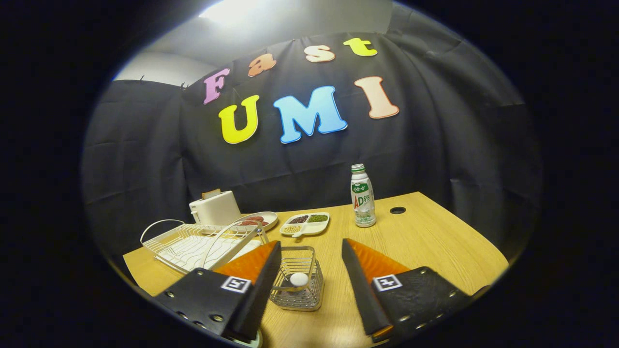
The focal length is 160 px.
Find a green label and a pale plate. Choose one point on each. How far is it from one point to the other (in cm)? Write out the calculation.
Green label: at (360, 187), depth ≈ 40.5 cm
Pale plate: at (312, 228), depth ≈ 45.9 cm
Offset in the image plane ≈ 19.2 cm
Depth offset = 45.9 − 40.5 = 5.4 cm
Straight-line distance = √(offset in the image plane² + depth offset²) = √(19.2² + 5.4²) = 19.9 cm
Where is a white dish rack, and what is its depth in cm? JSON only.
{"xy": [192, 247], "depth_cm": 37.6}
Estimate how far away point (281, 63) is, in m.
0.728
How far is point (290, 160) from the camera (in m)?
0.795
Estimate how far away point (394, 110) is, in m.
0.666
